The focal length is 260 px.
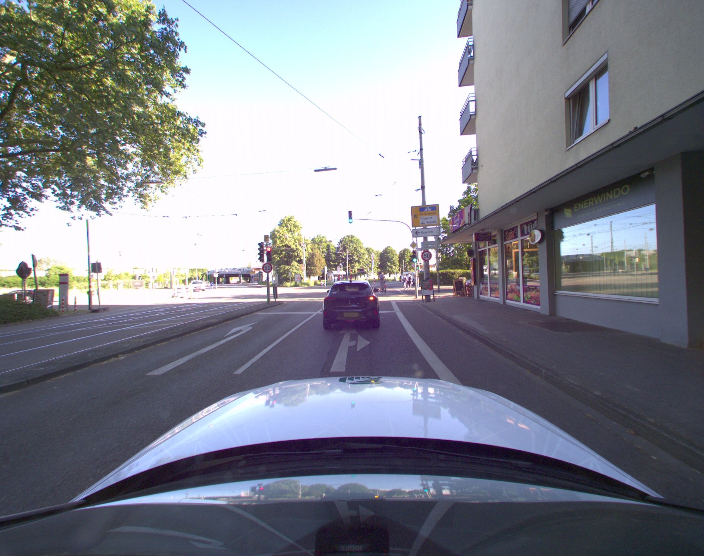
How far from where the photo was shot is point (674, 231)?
14.5 ft

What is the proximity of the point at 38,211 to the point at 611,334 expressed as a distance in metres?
27.3

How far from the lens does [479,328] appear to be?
662 centimetres

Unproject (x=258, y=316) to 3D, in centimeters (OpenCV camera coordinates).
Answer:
(-405, 163, 1080)

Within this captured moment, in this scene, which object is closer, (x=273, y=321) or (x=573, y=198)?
(x=573, y=198)

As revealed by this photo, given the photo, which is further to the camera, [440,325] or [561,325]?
[440,325]

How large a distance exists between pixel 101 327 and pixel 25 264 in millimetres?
13425

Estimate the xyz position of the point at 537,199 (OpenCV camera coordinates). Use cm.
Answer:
(476, -199, 694)

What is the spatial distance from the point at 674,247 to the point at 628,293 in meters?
2.09

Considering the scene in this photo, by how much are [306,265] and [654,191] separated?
59.9 m

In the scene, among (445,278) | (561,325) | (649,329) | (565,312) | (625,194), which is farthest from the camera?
(445,278)

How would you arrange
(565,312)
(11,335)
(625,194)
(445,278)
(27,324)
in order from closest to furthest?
(625,194), (565,312), (11,335), (27,324), (445,278)

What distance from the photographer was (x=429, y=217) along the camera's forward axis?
1479 cm

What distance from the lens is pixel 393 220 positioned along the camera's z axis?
1809 centimetres

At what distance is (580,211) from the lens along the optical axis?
21.8 feet

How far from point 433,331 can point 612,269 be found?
4.58 m

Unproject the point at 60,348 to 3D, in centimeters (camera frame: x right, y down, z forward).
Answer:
(-687, 166, 611)

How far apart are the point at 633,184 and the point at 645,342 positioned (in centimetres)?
306

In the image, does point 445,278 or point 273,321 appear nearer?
point 273,321

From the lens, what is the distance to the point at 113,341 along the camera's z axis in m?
6.72

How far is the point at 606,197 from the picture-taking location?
5897 millimetres

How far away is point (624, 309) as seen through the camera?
18.3 ft

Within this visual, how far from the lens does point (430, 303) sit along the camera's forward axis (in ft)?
44.7
